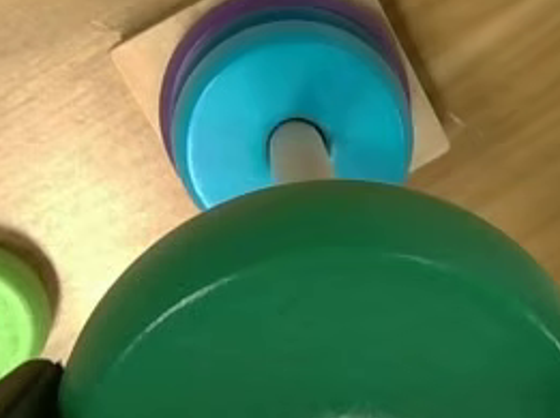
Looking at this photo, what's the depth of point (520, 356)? 84 mm.
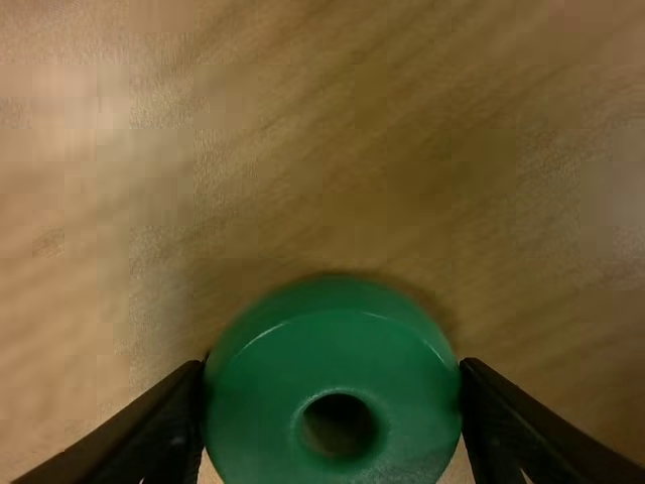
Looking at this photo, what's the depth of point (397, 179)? 87 mm.
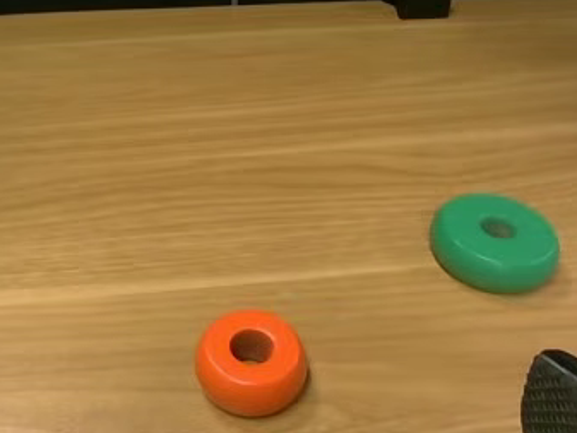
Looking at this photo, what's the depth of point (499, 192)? 395 mm.
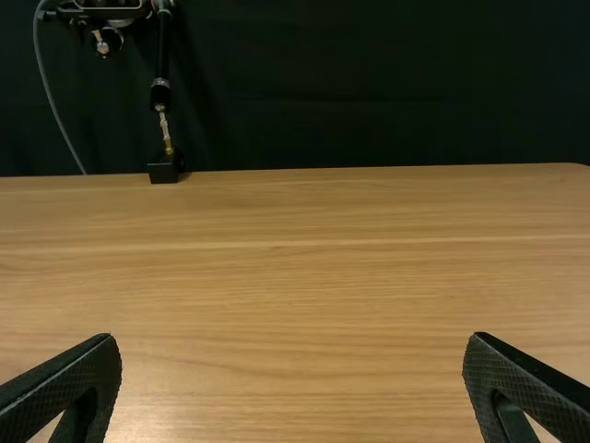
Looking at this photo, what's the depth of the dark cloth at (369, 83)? 646 mm.
